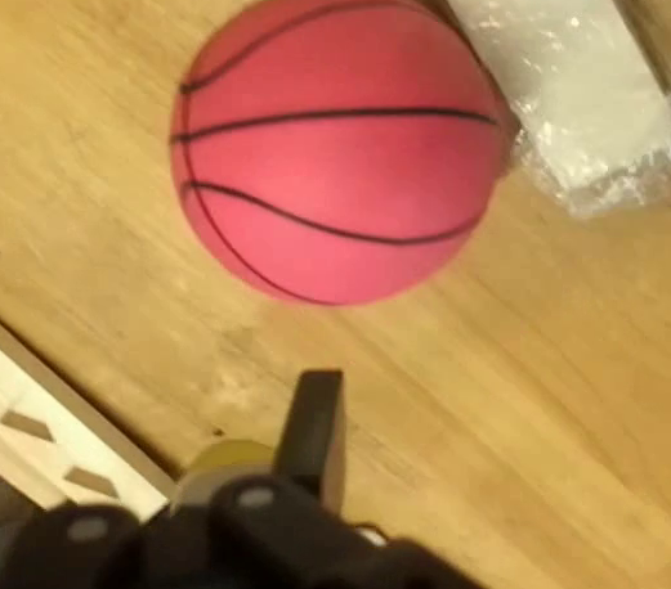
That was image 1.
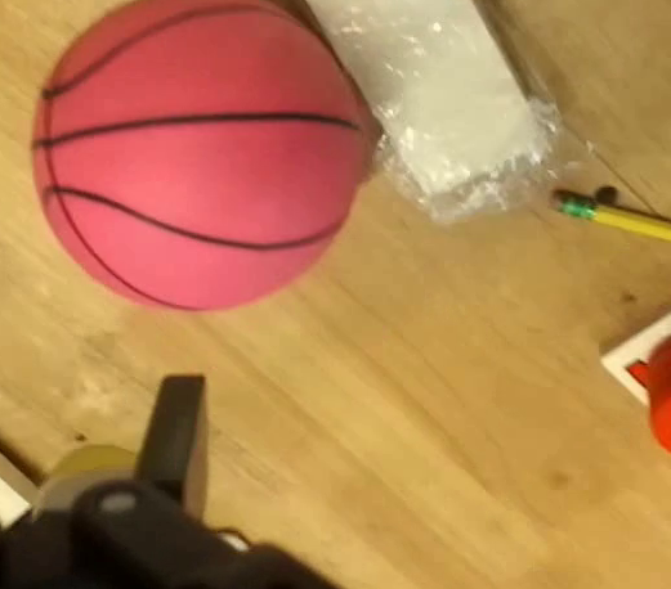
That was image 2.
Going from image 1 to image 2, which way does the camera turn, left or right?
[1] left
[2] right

2

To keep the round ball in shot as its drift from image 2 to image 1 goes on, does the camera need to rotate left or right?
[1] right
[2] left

1

